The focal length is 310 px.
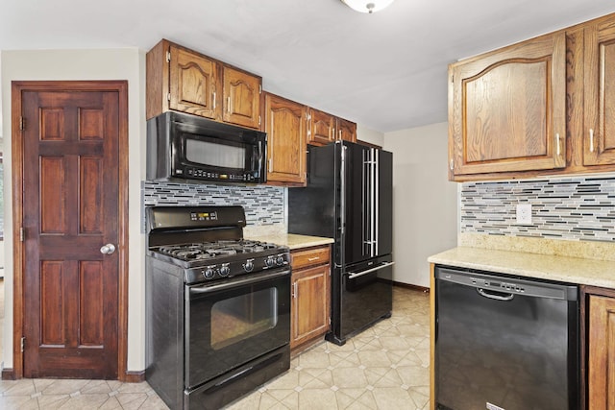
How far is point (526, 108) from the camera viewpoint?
5.89 ft

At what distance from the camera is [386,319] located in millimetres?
3281

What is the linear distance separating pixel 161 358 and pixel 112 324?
511 millimetres

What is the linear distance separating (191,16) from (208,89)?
0.51 meters

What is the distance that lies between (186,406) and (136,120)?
1.82 meters

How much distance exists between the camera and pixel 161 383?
1.94 metres

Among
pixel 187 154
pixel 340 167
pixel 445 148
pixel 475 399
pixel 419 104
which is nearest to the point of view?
pixel 475 399

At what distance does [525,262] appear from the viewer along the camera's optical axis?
5.49 ft

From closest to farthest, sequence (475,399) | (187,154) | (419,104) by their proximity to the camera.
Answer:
(475,399), (187,154), (419,104)

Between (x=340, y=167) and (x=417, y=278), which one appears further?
(x=417, y=278)

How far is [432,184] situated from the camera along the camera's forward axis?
162 inches

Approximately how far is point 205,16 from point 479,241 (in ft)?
7.41

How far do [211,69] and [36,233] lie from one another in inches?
65.8

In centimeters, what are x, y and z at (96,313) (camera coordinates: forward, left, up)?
(218, 148, -76)

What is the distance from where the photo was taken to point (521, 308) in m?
1.51

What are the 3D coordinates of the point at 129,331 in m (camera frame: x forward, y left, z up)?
(2.15, 1.24, -0.88)

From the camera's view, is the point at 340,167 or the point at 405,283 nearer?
the point at 340,167

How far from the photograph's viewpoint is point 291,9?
5.40 ft

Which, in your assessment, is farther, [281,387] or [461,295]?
[281,387]

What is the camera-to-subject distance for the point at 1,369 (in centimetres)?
218

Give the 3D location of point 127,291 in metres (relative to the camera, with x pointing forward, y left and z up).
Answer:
(2.15, 1.25, -0.60)

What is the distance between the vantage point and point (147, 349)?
2.13 m

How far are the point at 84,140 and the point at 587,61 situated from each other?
310 cm
